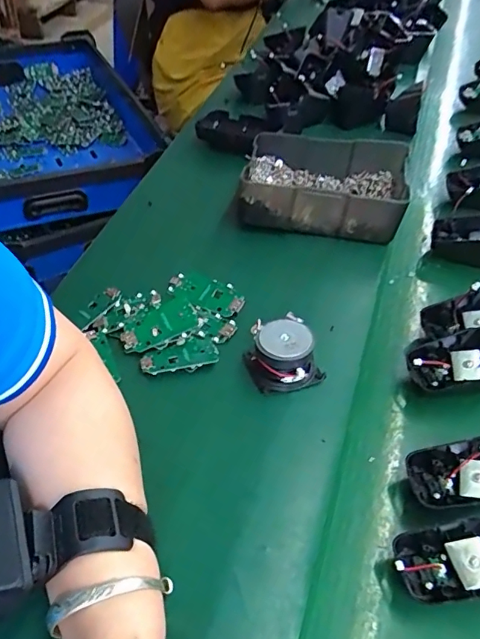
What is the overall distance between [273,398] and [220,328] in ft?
0.285

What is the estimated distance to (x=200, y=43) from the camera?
48.34 inches

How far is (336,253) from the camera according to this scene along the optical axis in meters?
0.521

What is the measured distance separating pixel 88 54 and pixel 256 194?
901mm

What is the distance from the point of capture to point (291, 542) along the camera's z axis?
28.8cm

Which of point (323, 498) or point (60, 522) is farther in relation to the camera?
point (323, 498)

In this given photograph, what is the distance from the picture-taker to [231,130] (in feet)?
2.195

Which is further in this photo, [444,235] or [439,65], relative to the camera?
[439,65]

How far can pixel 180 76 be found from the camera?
1263 mm

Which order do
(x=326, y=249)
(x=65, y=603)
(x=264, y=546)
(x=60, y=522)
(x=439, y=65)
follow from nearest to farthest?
(x=65, y=603)
(x=60, y=522)
(x=264, y=546)
(x=326, y=249)
(x=439, y=65)

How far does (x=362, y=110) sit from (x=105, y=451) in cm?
62.6

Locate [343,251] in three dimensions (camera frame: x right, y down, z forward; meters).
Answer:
(0.098, -0.058, 0.519)

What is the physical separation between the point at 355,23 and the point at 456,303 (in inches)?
20.14

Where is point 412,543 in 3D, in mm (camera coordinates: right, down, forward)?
(104, 139, 284)

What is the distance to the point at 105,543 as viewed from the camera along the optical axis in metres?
0.209

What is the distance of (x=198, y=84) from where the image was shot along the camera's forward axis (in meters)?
1.233

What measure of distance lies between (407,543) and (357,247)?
0.310 meters

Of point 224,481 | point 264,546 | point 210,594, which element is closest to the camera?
point 210,594

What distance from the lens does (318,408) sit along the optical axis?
37.1 cm

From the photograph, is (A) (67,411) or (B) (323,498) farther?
(B) (323,498)

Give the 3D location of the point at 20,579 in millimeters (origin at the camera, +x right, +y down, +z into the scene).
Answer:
(-101, 120, 187)

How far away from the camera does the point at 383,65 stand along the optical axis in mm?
724

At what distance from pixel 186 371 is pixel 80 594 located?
0.714 feet
